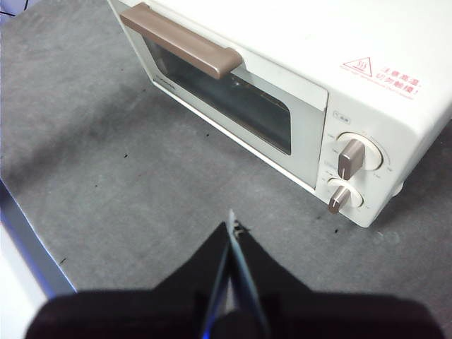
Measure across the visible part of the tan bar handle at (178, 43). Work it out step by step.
Physical size ~ 2.5 cm
Opposite edges: (173, 52), (186, 29)
Size in pixels = sqrt((186 - 173)**2 + (52 - 29)**2) = 26 px
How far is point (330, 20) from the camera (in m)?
0.241
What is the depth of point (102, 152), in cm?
47.1
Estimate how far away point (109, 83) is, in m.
0.541
